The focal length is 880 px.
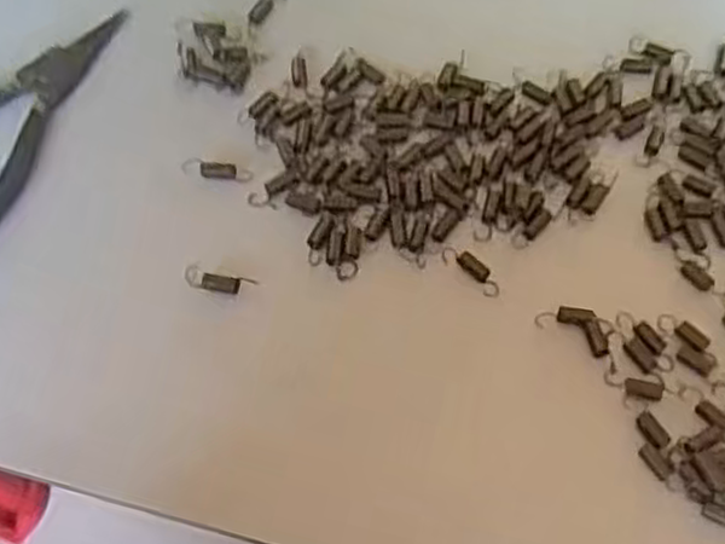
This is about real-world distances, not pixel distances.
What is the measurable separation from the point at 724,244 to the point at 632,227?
0.151ft

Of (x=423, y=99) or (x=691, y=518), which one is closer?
(x=691, y=518)

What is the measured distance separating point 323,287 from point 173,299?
0.070 m

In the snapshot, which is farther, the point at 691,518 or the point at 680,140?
the point at 680,140

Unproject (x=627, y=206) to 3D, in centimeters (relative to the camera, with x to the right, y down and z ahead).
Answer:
(13.4, -3.3, 43.4)

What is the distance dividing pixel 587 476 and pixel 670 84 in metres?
0.225

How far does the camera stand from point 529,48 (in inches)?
19.18

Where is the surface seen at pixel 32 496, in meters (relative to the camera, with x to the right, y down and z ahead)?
(-0.299, 0.207, 0.826)

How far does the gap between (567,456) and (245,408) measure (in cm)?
14.9

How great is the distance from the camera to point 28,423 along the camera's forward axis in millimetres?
417

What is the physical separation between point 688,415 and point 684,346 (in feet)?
0.116

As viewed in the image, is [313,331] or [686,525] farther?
[313,331]

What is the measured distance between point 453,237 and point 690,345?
0.125 meters

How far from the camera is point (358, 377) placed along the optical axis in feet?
1.357

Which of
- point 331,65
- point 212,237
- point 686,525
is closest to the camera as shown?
point 686,525

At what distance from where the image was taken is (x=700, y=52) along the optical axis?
480mm

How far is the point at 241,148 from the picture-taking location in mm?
467

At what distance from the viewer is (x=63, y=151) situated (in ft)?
1.565

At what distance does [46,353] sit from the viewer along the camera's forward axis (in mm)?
426

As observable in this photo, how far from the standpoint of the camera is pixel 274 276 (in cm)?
43.0

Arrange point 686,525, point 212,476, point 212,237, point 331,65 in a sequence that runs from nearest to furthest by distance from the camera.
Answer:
point 686,525, point 212,476, point 212,237, point 331,65

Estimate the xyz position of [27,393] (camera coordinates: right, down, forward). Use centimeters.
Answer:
(-15.3, 5.7, 42.1)

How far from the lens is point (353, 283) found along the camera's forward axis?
1.401 ft
